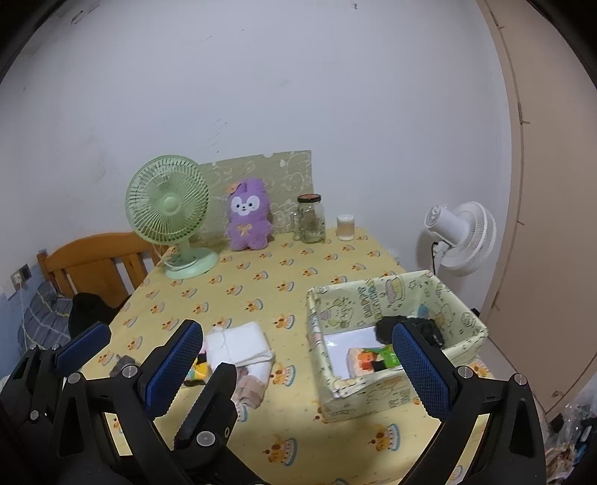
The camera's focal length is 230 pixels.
> If the camera were centred on the white fan located at column 465, row 230 and should pan to centre the purple plush bunny, which pan direction would be an error, right or left?
right
> Bucketing x into two bins where bin 0 is the right half, which does the green desk fan located at column 166, row 194 fall in, column 0 or column 1?
column 1
> In a mirrored copy of this image, which would be further left, the purple plush bunny or the white fan located at column 465, row 230?
the white fan
> If a fog effect that thickens with distance were added to this image, which of the green desk fan located at column 166, row 194 or the white fan located at column 465, row 230 would look more washed out?
the white fan
